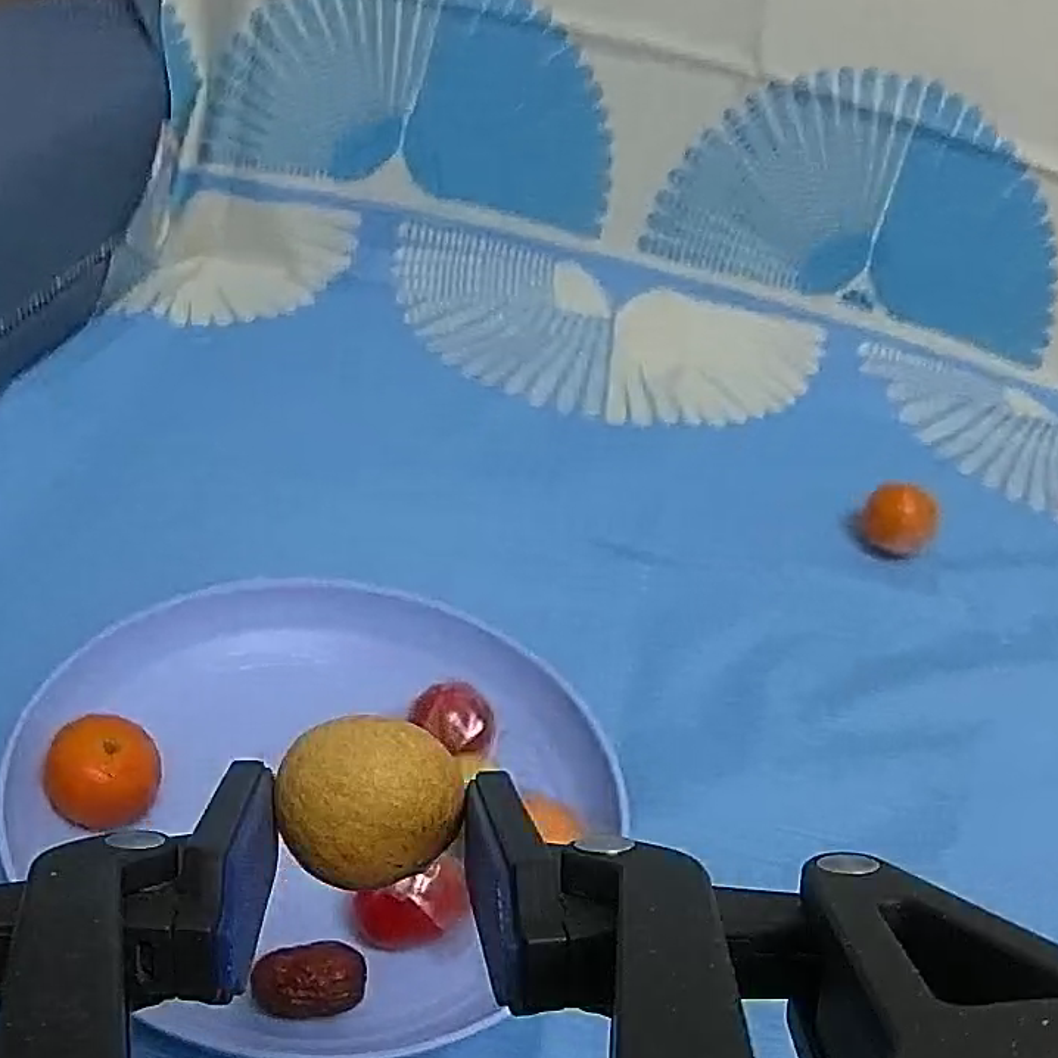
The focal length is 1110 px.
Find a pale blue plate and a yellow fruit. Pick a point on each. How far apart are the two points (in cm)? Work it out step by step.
Pale blue plate: pixel (237, 668), depth ≈ 40.0 cm
Yellow fruit: pixel (369, 794), depth ≈ 13.3 cm
Difference across the image ≈ 5.2 cm
Depth difference = 40.0 - 13.3 = 26.7 cm
Total distance = √(difference across the image² + depth difference²) = √(5.2² + 26.7²) = 27.2 cm
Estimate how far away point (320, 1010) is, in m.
0.285
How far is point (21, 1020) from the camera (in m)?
0.068
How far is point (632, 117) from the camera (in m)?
0.631
